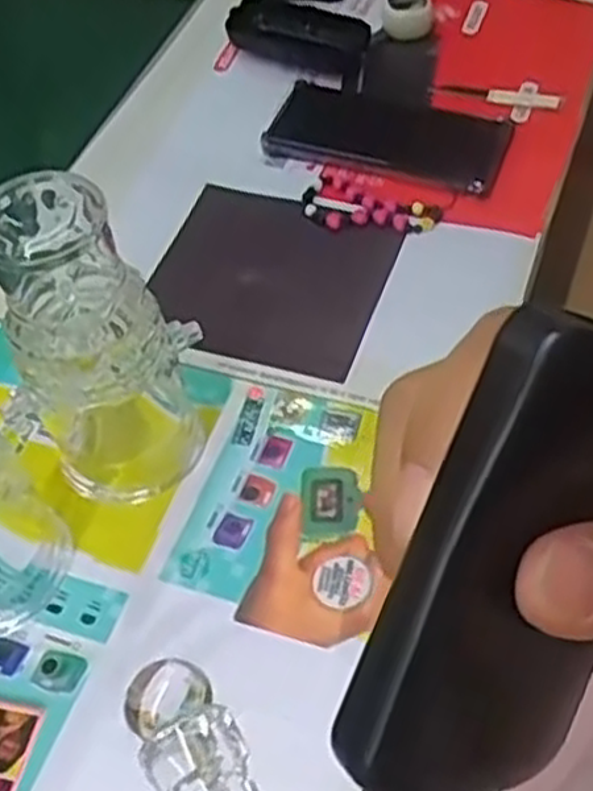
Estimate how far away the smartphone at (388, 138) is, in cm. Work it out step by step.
Edges: (274, 117), (503, 160)
Physical size across the view ≈ 16.4 cm
Size in the image = √((503 − 274)² + (160 − 117)²) = 233 px
Focal length ≈ 920 px
Distance = focal length × physical size / size in the image = 920 × 16.4 / 233 = 64.8 cm
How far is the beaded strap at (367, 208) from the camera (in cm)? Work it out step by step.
Edges: (307, 188), (421, 233)
Physical size across the view ≈ 8.1 cm
Size in the image = √((421 − 307)² + (233 − 188)²) = 123 px
Distance = focal length × physical size / size in the image = 920 × 8.1 / 123 = 60.6 cm
